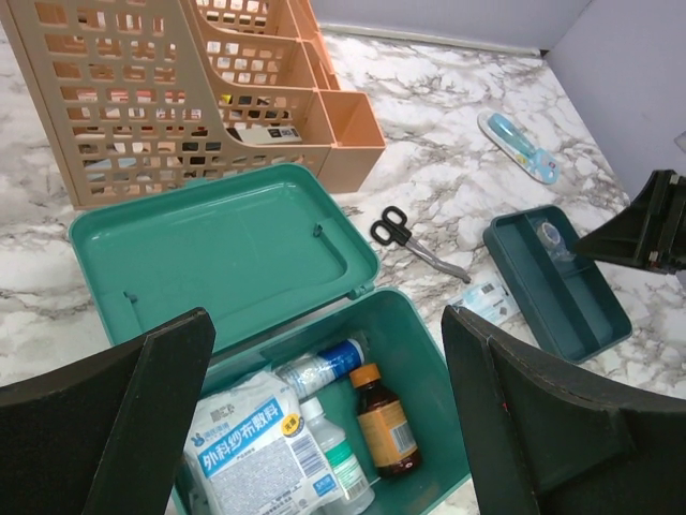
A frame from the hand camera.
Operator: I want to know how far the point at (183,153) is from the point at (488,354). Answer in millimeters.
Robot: ~361 millimeters.
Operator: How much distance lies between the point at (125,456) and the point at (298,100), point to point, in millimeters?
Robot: ~450 millimeters.
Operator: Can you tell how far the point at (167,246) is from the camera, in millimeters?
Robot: ~349 millimeters.
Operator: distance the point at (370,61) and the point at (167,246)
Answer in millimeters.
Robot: ~485 millimeters.
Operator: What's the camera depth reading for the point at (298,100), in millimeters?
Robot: ~478 millimeters.
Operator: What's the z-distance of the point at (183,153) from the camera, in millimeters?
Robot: ~387 millimeters.
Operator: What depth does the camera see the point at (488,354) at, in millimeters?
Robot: ~104 millimeters.
